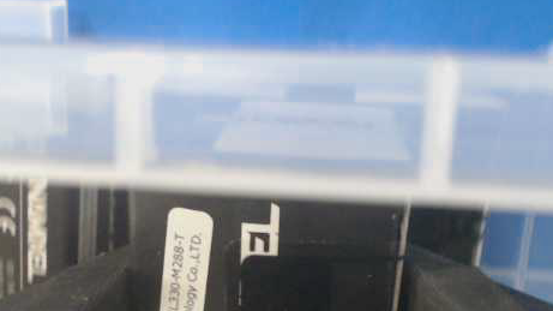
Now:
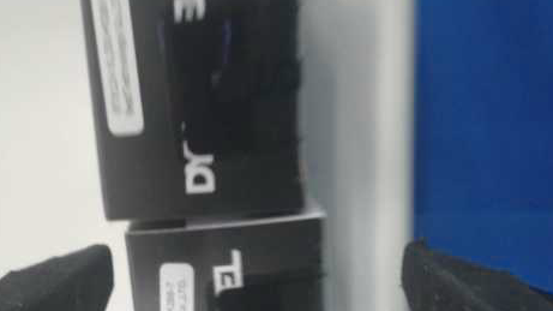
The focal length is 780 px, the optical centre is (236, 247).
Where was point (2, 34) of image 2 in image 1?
out of view
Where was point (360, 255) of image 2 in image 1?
out of view
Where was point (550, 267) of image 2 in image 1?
out of view
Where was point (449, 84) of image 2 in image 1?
out of view
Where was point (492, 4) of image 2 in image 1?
out of view
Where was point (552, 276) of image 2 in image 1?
out of view
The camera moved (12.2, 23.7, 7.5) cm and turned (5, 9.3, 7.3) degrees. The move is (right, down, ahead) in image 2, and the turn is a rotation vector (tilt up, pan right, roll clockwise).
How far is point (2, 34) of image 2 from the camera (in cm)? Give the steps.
In image 1: out of view, so can't triangulate
Depth by eye ≈ 23.0 cm
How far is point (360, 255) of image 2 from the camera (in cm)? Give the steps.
In image 1: out of view, so can't triangulate
Depth by eye ≈ 22.5 cm
